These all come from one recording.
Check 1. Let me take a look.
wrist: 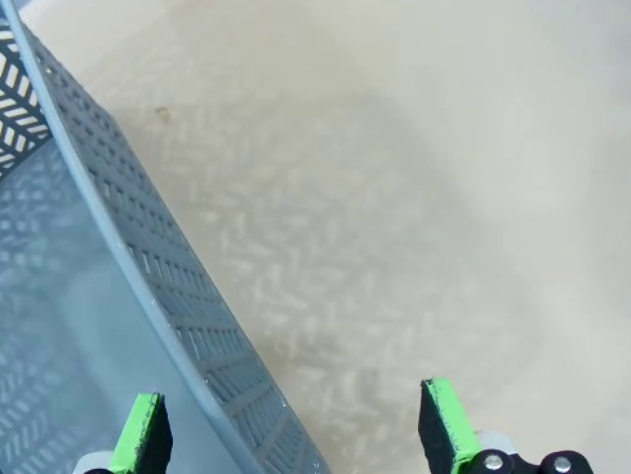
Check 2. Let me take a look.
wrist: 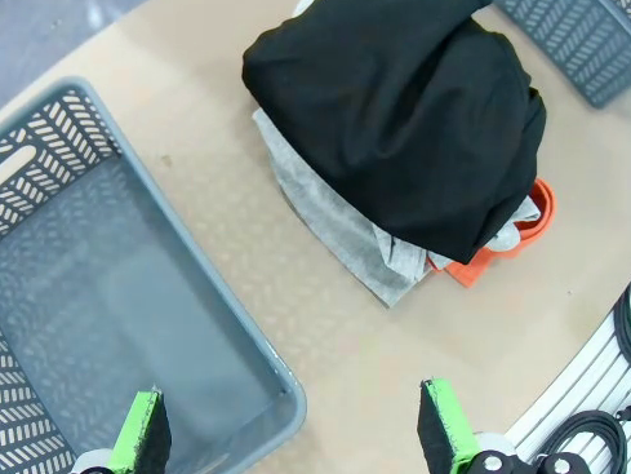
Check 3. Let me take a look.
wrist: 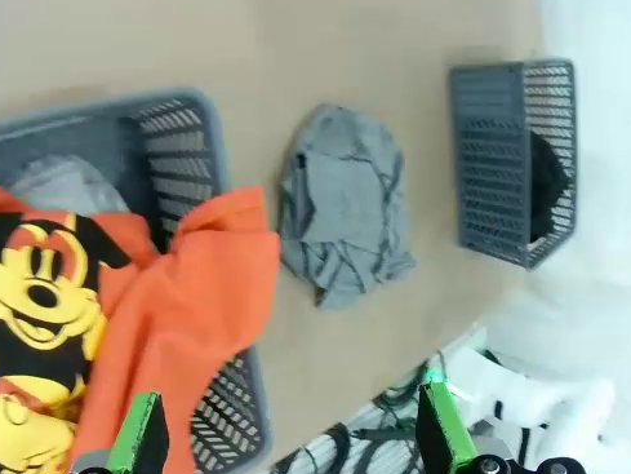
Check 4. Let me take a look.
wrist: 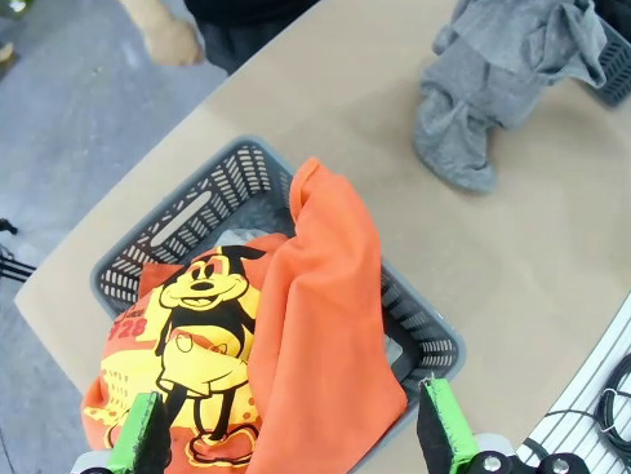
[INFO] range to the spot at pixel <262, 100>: 60.2 centimetres
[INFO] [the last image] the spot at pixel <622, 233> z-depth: 54.9 centimetres
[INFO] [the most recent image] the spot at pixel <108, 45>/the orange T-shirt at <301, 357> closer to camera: the orange T-shirt at <301, 357>
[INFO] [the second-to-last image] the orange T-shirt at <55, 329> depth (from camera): 21.9 centimetres
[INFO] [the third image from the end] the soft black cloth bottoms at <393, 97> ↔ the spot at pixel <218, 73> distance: 22.5 centimetres
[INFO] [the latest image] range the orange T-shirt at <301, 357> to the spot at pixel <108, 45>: 178.8 centimetres
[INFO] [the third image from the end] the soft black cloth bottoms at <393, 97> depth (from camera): 30.3 centimetres
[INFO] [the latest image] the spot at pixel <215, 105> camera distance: 60.2 centimetres
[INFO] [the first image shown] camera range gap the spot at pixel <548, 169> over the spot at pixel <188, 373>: 13.0 centimetres
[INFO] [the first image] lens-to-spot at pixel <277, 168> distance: 26.5 centimetres
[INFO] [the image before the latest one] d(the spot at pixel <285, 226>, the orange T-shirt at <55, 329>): 29.2 centimetres
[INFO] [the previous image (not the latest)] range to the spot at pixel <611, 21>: 123.5 centimetres
